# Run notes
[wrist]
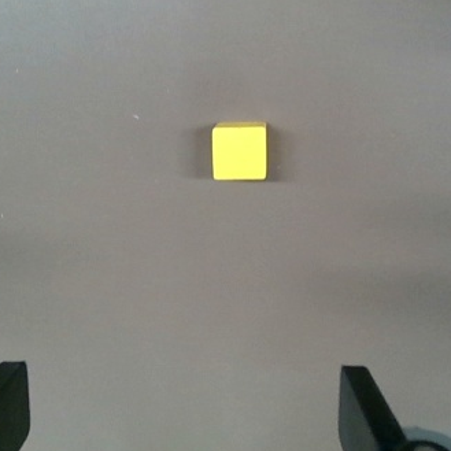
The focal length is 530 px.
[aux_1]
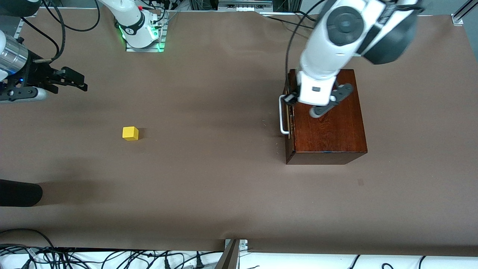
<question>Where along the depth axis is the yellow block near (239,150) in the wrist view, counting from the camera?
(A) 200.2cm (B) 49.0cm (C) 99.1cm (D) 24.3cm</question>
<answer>B</answer>
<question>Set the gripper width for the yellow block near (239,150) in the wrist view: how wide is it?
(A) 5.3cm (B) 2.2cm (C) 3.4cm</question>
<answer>A</answer>
